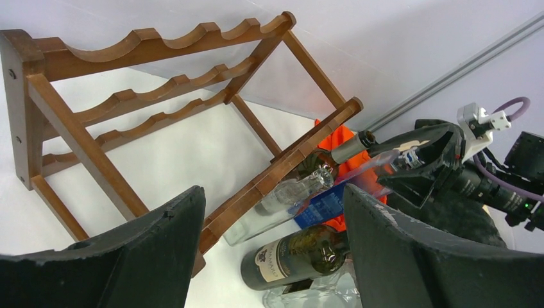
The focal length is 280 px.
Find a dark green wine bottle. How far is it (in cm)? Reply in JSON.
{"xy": [305, 256], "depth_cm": 39.4}
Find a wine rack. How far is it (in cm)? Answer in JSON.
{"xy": [42, 61], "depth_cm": 21.5}
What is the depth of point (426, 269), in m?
0.07
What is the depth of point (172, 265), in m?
0.10
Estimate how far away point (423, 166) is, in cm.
47.3
